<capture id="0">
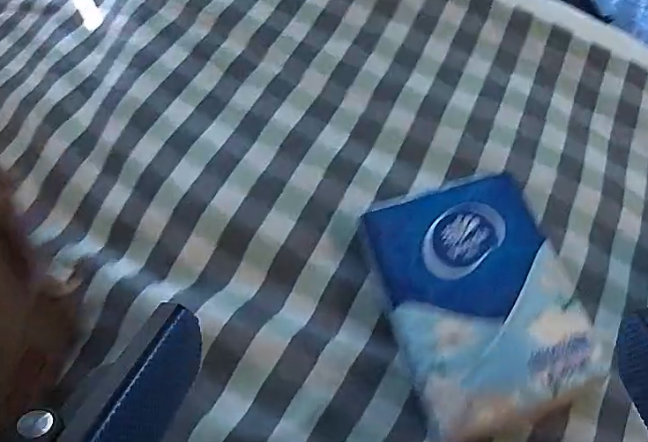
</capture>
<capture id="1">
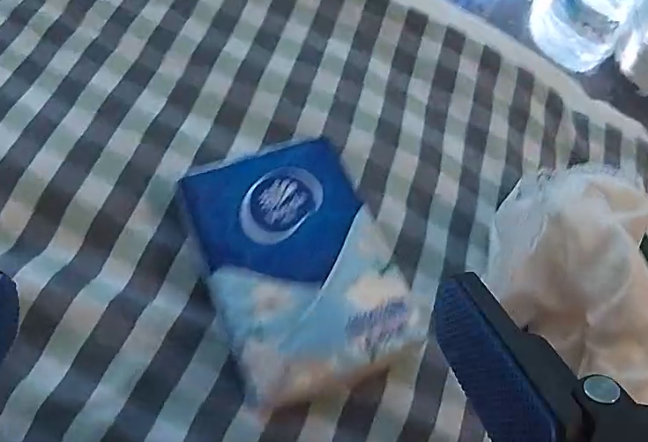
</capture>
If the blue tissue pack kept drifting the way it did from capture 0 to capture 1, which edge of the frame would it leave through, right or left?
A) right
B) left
B
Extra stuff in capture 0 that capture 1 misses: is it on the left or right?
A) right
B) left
B
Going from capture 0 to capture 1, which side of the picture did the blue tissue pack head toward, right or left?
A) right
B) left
B
